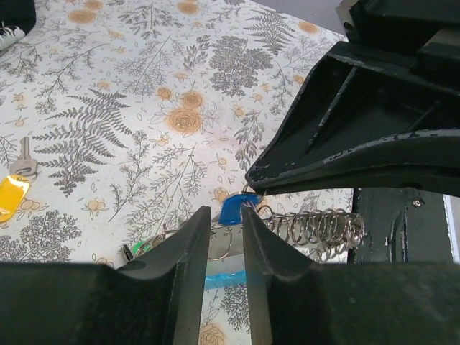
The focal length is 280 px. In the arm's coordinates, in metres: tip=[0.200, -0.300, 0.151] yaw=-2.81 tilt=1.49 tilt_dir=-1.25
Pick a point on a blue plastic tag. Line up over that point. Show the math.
Blue plastic tag: at (231, 210)
Spot straight below the gripper: (216, 232)
Gap right in the image: about 0.009 m
Gap up in the image: about 0.013 m
Image right, in the arm's axes = (cos(yaw), sin(yaw)) = (cos(-2.81), sin(-2.81)) = (-0.946, -0.326)
Image up, in the arm's axes = (-sin(yaw), cos(yaw)) = (0.326, -0.946)
Move = gap right * image right + gap up * image up = 0.009 * (-0.946, -0.326) + 0.013 * (0.326, -0.946) = (-0.004, -0.015) m
New position = tip + move = (0.200, -0.300) + (-0.004, -0.015) = (0.196, -0.315) m
Distance to move = sqrt((-0.004)^2 + (-0.015)^2) = 0.016 m
Lined up already (within 0.02 m)? 0.016 < 0.02, so yes
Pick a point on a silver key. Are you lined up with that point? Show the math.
Silver key: at (24, 167)
Spot straight below the gripper: (216, 232)
Gap right in the image: about -0.187 m
Gap up in the image: about 0.101 m
Image right, in the arm's axes = (cos(yaw), sin(yaw)) = (cos(-2.81), sin(-2.81)) = (-0.946, -0.326)
Image up, in the arm's axes = (-sin(yaw), cos(yaw)) = (0.326, -0.946)
Move = gap right * image right + gap up * image up = -0.187 * (-0.946, -0.326) + 0.101 * (0.326, -0.946) = (0.210, -0.035) m
New position = tip + move = (0.200, -0.300) + (0.210, -0.035) = (0.410, -0.335) m
Distance to move = sqrt(0.210^2 + (-0.035)^2) = 0.213 m
Lined up (within 0.02 m)? 0.213 >= 0.02, so no
